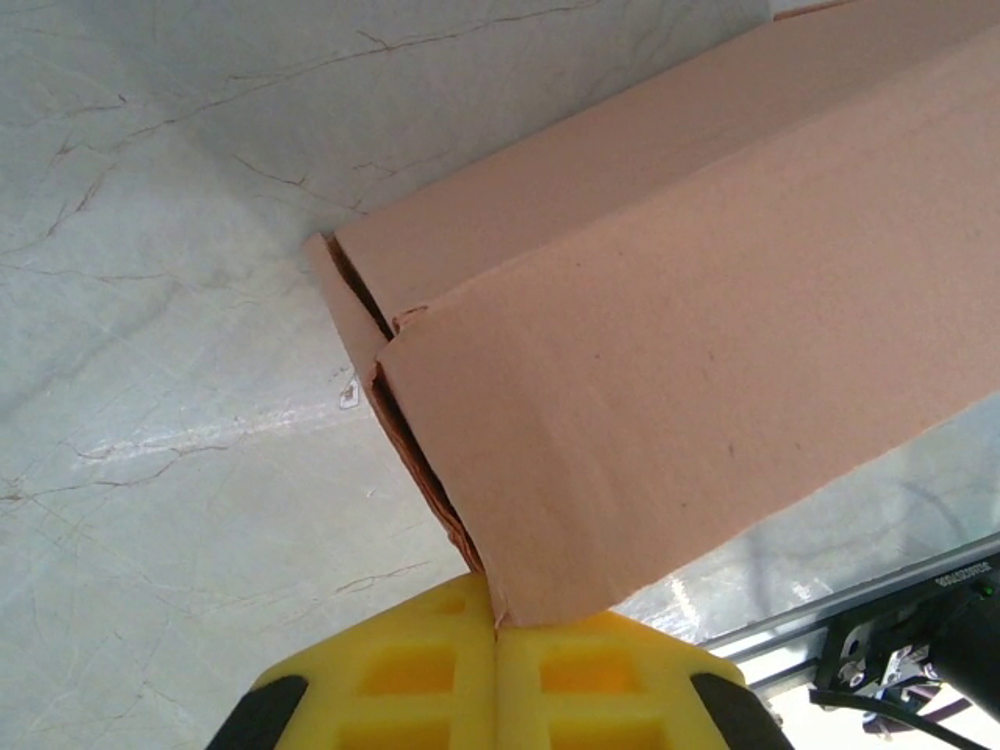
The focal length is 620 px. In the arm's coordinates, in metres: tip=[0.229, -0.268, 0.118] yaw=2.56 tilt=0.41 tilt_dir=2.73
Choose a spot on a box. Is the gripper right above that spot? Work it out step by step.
Box: at (689, 375)
Spot straight below the gripper: (355, 379)
Error right in the image ≈ 0.030 m
Error up in the image ≈ 0.034 m
Image right, in the arm's axes = (cos(yaw), sin(yaw)) = (cos(2.56), sin(2.56)) = (-0.836, 0.549)
Image up, in the arm's axes = (-sin(yaw), cos(yaw)) = (-0.549, -0.836)
Move = error right × image right + error up × image up = 0.030 × (-0.836, 0.549) + 0.034 × (-0.549, -0.836) = (-0.044, -0.012) m
Target = tip + move = (0.229, -0.268) + (-0.044, -0.012) = (0.185, -0.280) m
Length of the move = √((-0.044)² + (-0.012)²) = 0.046 m
Lined up (within 0.02 m)? 0.046 ≥ 0.02, so no
